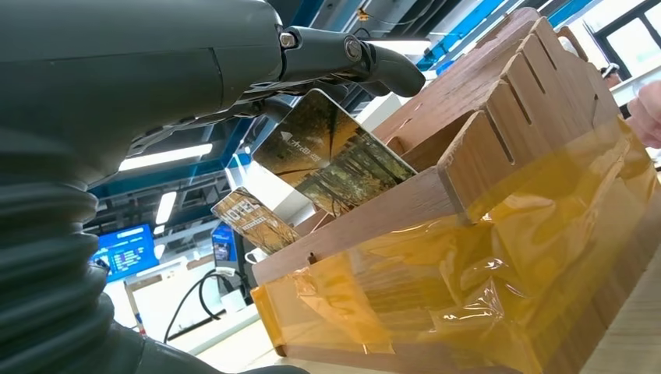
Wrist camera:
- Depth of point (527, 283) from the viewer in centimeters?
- 9.1 cm
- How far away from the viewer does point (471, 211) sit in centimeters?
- 9.4 cm
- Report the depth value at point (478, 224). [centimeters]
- 9.4 cm
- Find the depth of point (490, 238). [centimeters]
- 9.3 cm
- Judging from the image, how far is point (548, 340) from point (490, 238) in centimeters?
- 3.2 cm
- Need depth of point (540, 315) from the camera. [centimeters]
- 9.1 cm
